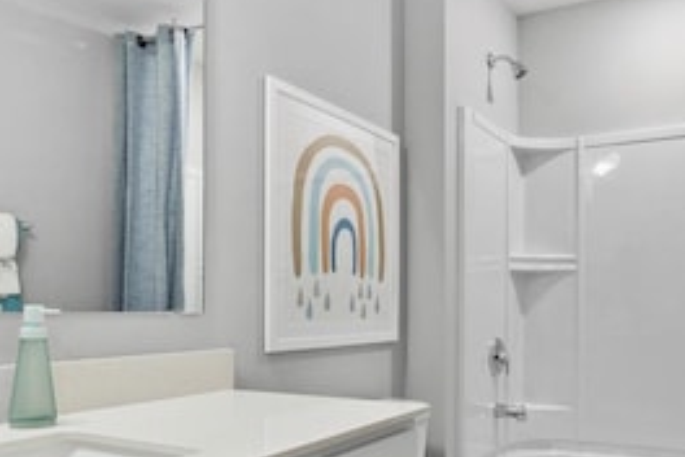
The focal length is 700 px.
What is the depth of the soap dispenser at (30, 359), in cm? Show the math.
Opposite edges: (33, 303), (32, 428)
Physical size ≈ 21.3 cm
Size in the image = √((33 - 32)² + (428 - 303)²) = 125 px
Depth = focal length · physical size / size in the image = 700 · 21.3 / 125 = 119.3 cm
